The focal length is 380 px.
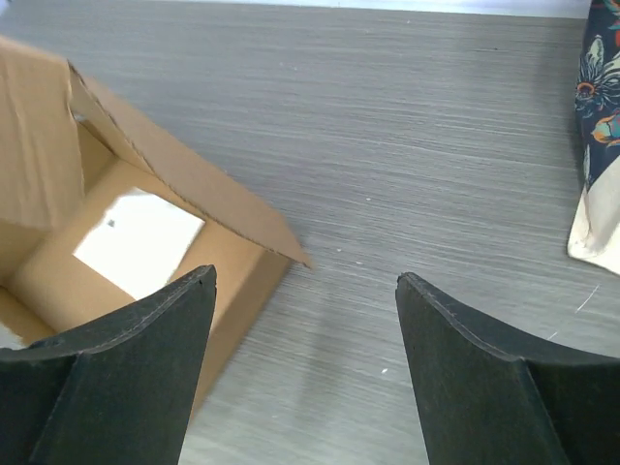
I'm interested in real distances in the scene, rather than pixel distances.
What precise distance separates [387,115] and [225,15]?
0.289 meters

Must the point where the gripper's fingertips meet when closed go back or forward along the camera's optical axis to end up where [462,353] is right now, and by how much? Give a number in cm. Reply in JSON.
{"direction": "back", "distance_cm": 6.4}

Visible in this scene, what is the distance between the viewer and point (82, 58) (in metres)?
0.530

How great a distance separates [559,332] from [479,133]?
0.193 meters

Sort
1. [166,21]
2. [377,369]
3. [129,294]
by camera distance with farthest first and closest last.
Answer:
1. [166,21]
2. [129,294]
3. [377,369]

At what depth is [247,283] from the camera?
293mm

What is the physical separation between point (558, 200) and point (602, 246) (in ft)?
0.182

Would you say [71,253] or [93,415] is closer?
[93,415]

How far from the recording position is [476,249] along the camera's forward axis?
319mm

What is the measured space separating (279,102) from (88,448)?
404mm

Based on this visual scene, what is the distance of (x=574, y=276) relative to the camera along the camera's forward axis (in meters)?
0.296

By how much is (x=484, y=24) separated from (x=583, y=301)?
320 mm

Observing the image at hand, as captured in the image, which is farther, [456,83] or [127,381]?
[456,83]

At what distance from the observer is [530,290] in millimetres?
297

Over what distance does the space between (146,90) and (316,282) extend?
0.341 meters

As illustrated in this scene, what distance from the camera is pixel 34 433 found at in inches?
2.27

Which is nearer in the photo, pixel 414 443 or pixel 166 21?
pixel 414 443

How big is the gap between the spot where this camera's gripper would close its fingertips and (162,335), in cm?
6.3

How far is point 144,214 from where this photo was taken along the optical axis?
15.48 inches

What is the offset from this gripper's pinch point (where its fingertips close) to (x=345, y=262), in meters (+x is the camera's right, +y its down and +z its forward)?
(0.033, 0.008, 0.186)

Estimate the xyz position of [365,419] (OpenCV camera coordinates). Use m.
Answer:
(0.040, 0.139, 0.279)

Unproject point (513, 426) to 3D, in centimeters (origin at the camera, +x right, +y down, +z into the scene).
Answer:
(3.5, 3.4, 6.5)

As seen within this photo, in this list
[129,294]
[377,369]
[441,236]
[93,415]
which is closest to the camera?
[93,415]

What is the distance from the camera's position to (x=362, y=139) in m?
0.388

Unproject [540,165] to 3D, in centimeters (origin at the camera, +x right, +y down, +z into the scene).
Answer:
(20.8, -6.1, 34.2)

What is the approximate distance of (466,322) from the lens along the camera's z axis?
0.092 meters

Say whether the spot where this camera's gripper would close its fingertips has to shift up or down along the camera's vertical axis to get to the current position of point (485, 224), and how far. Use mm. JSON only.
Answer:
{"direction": "up", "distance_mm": 25}
